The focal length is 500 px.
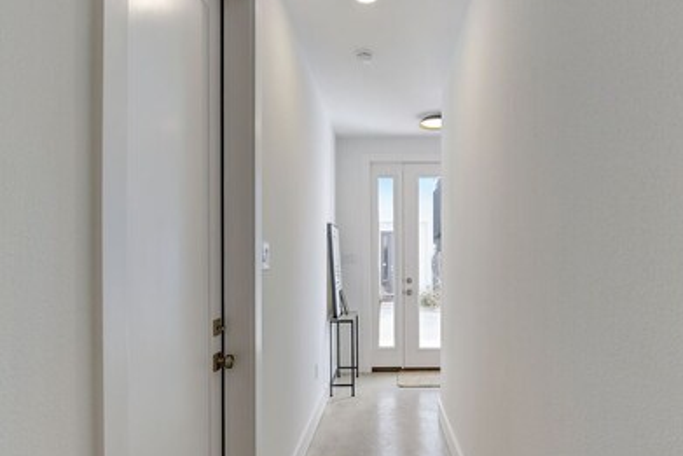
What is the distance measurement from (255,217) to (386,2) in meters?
1.37

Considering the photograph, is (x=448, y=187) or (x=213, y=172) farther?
(x=448, y=187)

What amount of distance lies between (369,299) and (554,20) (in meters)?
4.12

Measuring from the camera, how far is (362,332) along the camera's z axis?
514 cm

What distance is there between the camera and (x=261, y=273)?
2046mm

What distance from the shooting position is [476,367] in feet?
7.34

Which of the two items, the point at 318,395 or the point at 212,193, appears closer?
the point at 212,193

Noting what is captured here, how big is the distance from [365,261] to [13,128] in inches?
176

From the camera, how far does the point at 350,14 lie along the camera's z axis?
107 inches

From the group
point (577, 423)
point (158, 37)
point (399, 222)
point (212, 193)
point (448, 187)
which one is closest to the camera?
point (577, 423)

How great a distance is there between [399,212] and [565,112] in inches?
158

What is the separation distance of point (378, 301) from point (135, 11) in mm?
4173

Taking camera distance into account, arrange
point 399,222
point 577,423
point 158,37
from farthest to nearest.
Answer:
point 399,222 > point 158,37 > point 577,423

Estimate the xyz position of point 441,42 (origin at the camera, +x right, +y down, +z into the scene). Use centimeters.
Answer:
(61, -109, 298)

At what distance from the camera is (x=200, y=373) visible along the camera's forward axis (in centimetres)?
174

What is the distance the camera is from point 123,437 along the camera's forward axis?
1051mm

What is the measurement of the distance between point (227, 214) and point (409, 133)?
11.4 ft

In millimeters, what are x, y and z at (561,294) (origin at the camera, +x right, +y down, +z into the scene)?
(554, 167, 1182)

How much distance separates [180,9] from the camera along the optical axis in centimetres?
166

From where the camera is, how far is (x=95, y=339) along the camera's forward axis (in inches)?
38.2

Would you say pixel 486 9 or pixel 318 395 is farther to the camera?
pixel 318 395

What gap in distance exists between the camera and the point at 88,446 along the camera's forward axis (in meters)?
0.95

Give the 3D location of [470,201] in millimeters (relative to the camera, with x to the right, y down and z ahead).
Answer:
(661, -129, 2457)
